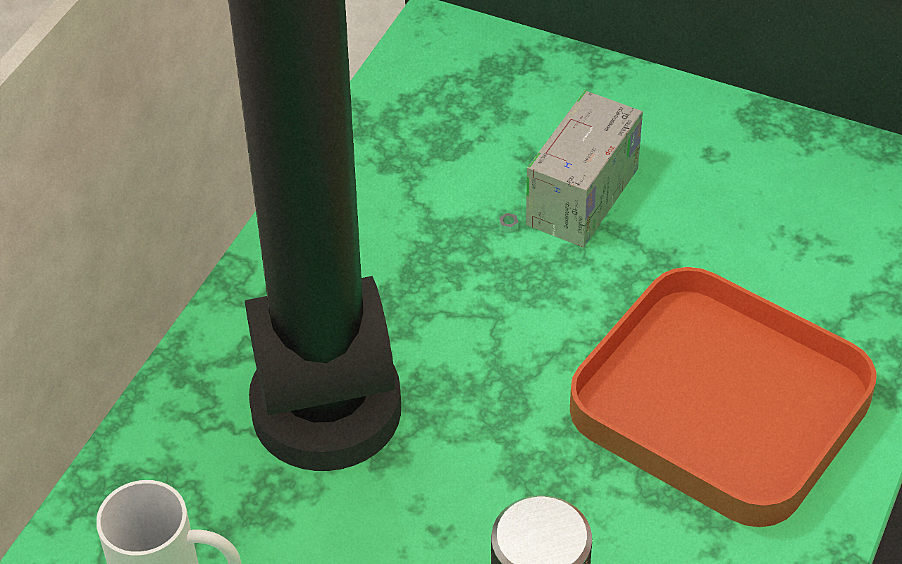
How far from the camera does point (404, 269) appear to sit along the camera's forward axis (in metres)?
1.66

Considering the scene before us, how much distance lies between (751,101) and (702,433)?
16.22 inches

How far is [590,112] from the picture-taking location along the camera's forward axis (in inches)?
66.25

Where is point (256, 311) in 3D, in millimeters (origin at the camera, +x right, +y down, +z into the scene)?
(-154, 24, 1452)

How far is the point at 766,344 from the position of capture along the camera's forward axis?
5.229ft

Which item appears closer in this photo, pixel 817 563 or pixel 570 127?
pixel 817 563

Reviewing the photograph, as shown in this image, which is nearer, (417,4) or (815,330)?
(815,330)

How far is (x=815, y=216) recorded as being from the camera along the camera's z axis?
66.81 inches

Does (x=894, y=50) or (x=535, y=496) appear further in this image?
(x=894, y=50)

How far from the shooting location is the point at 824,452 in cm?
148.3

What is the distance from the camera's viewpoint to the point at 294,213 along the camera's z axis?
1288 mm

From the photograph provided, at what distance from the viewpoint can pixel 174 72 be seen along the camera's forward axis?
194.7 centimetres

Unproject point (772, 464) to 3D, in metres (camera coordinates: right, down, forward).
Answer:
(0.265, 0.150, 1.510)

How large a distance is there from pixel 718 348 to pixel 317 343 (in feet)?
1.23

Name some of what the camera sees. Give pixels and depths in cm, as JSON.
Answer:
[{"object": "box", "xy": [583, 168], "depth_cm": 163.6}]

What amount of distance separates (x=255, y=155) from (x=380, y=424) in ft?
1.08

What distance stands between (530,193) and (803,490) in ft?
1.23

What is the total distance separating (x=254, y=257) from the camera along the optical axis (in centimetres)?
167.5
